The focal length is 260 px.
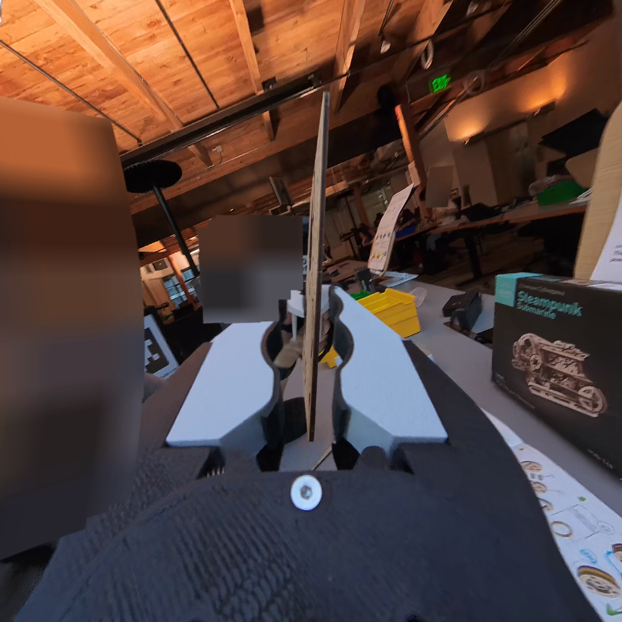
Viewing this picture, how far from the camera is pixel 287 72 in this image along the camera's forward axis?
143.49 inches

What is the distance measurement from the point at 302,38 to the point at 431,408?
181.04 inches

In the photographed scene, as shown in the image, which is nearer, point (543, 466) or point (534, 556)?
point (534, 556)

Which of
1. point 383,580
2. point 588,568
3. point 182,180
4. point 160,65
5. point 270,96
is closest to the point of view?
point 383,580

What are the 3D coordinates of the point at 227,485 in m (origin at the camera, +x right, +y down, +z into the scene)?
(-0.016, 0.034, 0.051)

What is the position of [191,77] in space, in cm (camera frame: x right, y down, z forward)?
(-143.4, -279.7, 312.7)

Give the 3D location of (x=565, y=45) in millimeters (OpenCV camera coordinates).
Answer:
(4413, -4592, 4519)

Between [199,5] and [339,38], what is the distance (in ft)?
6.105

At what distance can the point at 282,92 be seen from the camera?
11.232 ft

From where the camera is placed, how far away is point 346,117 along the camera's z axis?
4813 mm

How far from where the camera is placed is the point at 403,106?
459.9 cm

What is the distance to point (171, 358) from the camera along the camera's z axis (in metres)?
0.963

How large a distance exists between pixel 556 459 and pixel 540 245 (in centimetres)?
418.2

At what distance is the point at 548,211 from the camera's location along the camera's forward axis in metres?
1.653

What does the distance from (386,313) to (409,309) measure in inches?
2.48

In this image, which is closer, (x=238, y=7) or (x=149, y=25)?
(x=238, y=7)

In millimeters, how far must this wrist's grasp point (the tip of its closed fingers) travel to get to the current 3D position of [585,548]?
315

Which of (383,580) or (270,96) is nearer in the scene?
(383,580)

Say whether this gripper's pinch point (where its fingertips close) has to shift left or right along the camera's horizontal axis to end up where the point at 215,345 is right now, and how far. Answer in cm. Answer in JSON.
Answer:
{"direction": "left", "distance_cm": 3.2}

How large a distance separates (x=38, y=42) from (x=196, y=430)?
12.641 feet

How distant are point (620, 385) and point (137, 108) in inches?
184.13

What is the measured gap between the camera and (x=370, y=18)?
3.300 metres

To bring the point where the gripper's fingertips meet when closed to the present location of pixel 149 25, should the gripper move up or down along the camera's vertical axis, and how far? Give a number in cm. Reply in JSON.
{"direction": "up", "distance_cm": 261.3}

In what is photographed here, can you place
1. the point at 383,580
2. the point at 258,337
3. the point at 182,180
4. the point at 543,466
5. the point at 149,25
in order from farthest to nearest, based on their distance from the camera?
the point at 182,180, the point at 149,25, the point at 543,466, the point at 258,337, the point at 383,580

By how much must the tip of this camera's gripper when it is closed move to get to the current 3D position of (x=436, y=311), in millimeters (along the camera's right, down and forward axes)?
(390, 14, 654)

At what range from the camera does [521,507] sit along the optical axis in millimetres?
52

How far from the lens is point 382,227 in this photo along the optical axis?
4.844 ft
